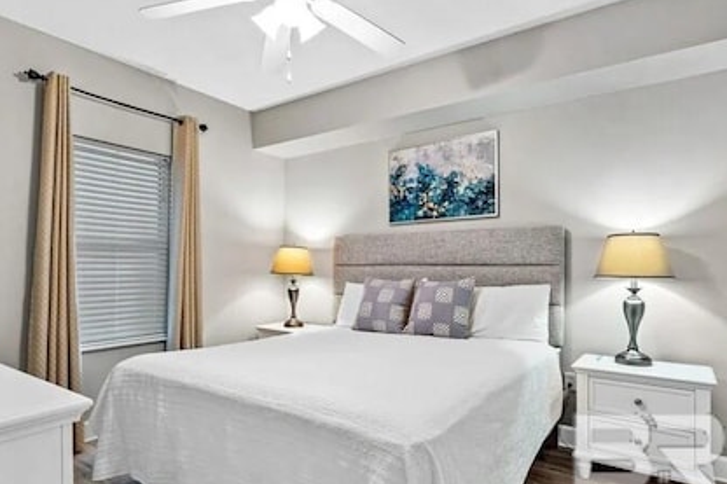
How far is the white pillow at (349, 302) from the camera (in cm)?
380.9
